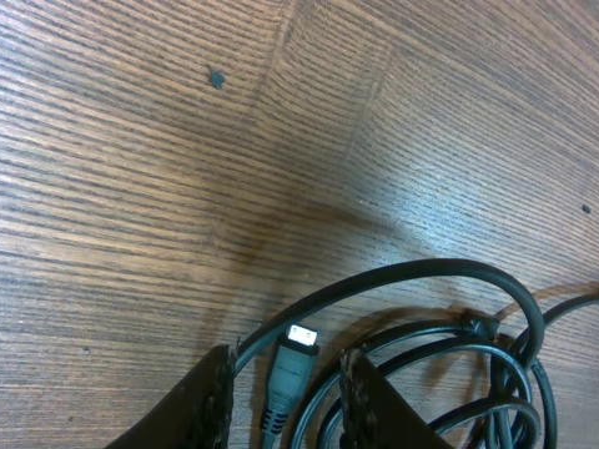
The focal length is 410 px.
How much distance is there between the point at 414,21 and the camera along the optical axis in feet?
0.440

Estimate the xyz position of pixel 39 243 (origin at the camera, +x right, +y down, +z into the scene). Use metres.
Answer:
(-0.070, 0.005, 0.107)

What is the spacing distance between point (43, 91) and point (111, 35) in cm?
2.2

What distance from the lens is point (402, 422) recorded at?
6.1 cm

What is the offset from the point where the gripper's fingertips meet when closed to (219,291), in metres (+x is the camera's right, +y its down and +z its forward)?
(-0.024, -0.012, 0.037)

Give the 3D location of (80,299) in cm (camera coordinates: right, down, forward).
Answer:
(-6.3, 2.2, 11.5)

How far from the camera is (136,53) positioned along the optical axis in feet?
0.340

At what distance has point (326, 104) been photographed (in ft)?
0.425

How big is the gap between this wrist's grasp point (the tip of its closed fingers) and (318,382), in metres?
0.069

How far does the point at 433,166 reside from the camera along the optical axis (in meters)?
0.155

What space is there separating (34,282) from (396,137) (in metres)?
0.122

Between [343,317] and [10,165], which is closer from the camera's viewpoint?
[10,165]

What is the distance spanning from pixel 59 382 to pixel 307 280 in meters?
0.084

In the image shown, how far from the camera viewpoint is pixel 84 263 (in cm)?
11.3

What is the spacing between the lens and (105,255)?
0.115 metres

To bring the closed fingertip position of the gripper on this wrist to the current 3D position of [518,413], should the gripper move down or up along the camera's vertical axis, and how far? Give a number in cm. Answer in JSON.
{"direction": "down", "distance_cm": 5.8}

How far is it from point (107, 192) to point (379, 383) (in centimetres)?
8.5

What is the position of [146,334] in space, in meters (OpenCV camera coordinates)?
(-0.048, 0.035, 0.126)

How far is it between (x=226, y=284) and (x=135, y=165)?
4.8 cm

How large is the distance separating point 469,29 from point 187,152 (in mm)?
108

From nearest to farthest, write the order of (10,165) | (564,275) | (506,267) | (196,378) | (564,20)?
(196,378), (10,165), (564,20), (506,267), (564,275)

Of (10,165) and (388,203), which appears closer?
(10,165)

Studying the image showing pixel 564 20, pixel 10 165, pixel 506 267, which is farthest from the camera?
pixel 506 267

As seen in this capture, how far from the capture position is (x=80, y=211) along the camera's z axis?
109mm

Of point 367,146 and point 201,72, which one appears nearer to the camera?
point 201,72

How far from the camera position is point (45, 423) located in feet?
0.397

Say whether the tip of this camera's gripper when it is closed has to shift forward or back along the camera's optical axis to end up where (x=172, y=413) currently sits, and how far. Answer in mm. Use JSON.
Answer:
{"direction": "back", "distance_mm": 33}
